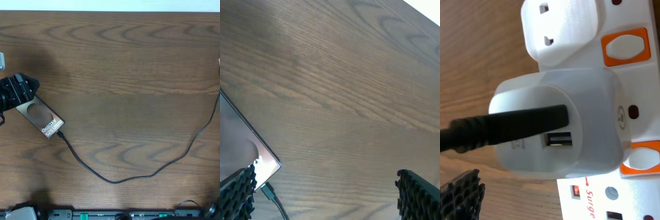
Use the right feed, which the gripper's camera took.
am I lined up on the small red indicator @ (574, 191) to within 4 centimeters Yep
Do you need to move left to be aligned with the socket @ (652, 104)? Nope
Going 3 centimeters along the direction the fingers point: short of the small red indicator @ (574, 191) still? Nope
